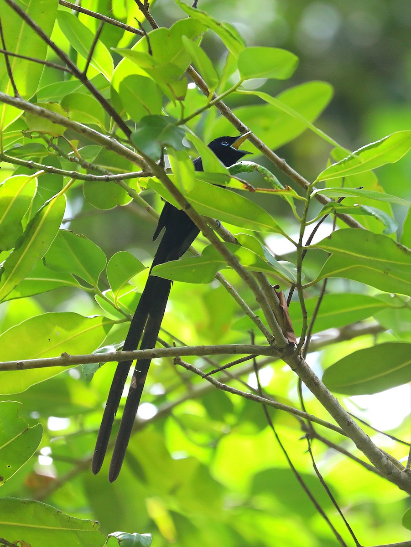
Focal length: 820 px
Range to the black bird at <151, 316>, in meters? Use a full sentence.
From the viewpoint of this photo, the black bird at <151, 316> is 0.810 m away.
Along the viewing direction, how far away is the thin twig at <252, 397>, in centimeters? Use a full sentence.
The thin twig at <252, 397> has a depth from the camera of 70.7 cm.
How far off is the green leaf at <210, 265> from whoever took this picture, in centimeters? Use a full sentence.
The camera sees the green leaf at <210, 265> at a depth of 67.1 cm.
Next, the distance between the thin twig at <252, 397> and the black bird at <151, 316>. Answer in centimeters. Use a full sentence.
The direct distance between the thin twig at <252, 397> and the black bird at <151, 316> works out to 15.4 cm.
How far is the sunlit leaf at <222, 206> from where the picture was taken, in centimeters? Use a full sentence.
The sunlit leaf at <222, 206> lies at roughly 64.0 cm from the camera.
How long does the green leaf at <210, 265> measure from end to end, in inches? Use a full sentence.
Taking its longest dimension, the green leaf at <210, 265> measures about 4.0 in.
